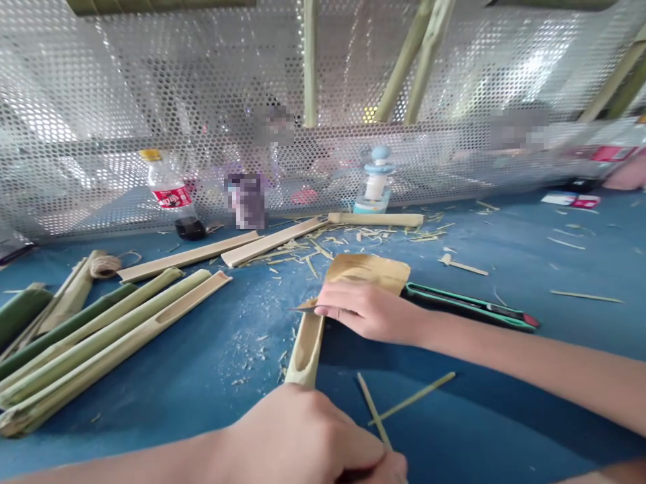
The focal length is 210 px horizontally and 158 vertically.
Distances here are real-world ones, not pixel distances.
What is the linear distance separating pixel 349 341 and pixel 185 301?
0.759ft

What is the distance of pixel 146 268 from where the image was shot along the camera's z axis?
329 millimetres

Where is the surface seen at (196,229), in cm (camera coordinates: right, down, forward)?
(-29.0, -3.9, 44.7)

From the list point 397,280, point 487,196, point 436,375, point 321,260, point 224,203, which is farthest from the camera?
point 487,196

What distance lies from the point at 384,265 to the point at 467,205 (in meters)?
0.481

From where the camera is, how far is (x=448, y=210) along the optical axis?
2.072 ft

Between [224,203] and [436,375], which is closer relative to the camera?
[436,375]

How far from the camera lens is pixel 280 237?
436 millimetres

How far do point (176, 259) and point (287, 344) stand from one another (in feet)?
0.887

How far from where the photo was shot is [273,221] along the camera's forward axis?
0.538 metres

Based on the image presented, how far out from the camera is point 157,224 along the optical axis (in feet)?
1.588

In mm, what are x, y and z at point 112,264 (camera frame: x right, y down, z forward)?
(-372, 54, 321)

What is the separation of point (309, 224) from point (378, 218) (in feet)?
0.519

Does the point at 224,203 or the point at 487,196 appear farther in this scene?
the point at 487,196

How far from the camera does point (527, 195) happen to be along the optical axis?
2.421ft

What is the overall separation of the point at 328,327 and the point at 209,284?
0.196 m

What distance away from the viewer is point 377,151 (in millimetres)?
486

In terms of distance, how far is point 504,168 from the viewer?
997 millimetres

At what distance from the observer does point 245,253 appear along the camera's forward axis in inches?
15.24

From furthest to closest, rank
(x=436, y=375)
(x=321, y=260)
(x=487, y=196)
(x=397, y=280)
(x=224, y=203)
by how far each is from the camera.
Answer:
1. (x=487, y=196)
2. (x=224, y=203)
3. (x=321, y=260)
4. (x=397, y=280)
5. (x=436, y=375)

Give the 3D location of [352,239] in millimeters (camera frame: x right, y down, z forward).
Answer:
(60, -8, 482)

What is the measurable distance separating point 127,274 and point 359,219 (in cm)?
48.8
